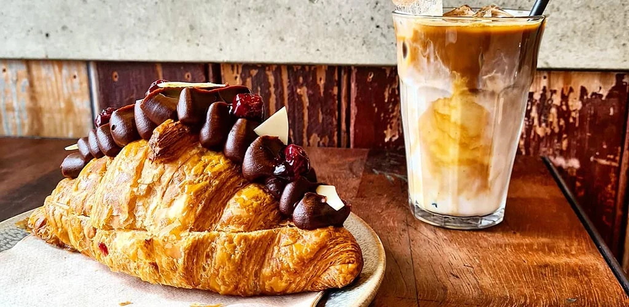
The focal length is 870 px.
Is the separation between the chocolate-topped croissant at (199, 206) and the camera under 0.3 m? no
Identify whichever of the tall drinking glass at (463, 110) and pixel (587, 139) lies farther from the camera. pixel (587, 139)
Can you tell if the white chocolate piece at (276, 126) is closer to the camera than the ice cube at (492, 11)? yes
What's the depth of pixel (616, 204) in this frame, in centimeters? 74.5
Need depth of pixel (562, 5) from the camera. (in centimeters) 68.5
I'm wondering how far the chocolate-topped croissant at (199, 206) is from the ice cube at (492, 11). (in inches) 9.0
